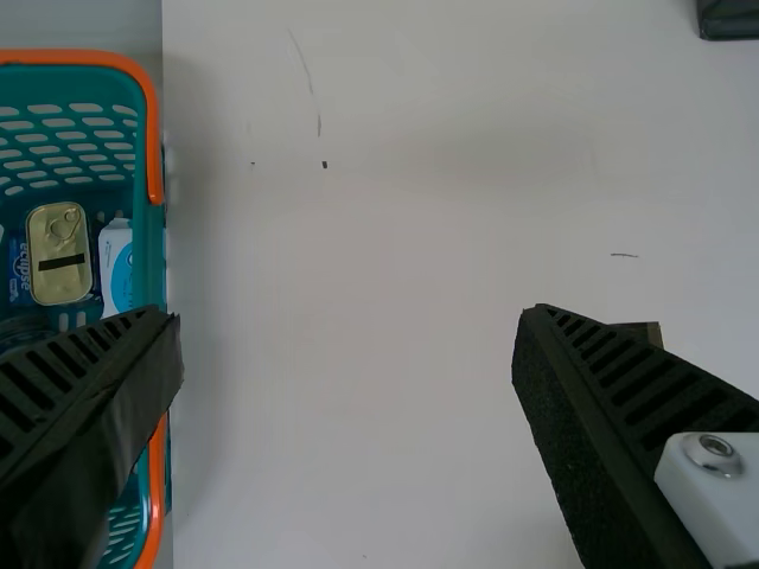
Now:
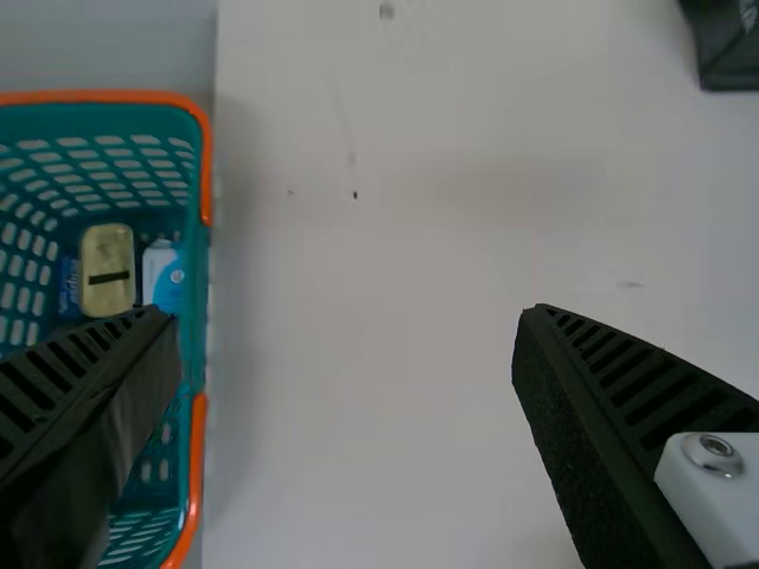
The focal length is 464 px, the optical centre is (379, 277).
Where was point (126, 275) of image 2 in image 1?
[81, 259]
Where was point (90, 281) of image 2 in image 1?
[41, 266]
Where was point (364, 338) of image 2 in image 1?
[338, 322]
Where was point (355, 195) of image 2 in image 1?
[324, 165]
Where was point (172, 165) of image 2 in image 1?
[121, 135]
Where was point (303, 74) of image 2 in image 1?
[261, 28]
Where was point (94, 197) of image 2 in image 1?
[38, 173]
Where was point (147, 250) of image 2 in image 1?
[103, 231]
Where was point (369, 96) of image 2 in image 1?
[337, 53]
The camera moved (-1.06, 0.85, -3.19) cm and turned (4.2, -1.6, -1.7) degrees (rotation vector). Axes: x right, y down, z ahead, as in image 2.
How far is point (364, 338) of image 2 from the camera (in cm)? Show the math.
In image 1: (338, 322)
Lens distortion: small
Without the rotation = (338, 322) rotated by (-4.2, 1.6, 1.7) degrees = (349, 355)
Disparity in y = 355 - 338 = 17 px
Pixels from centre = 355 - 277 = 78 px
Depth = (focal length * move down - pixels from centre * move ahead) / disparity = (464 * 0.85 - 78 * (-3.19)) / 17 = (394.4 - (-248.82)) / 17 = 643.22 / 17 = 37.8 cm
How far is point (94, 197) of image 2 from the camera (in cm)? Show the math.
In image 1: (38, 173)
Lens distortion: small
Without the rotation = (38, 173) rotated by (-4.2, 1.6, 1.7) degrees = (65, 200)
Disparity in x = 65 - 94 = -29 px
Pixels from centre = 65 - 379 = -314 px
Depth = (focal length * move right - pixels from centre * move ahead) / disparity = (464 * (-1.06) - (-314) * (-3.19)) / (-29) = (-491.84 - 1001.66) / (-29) = -1493.5 / (-29) = 51.5 cm
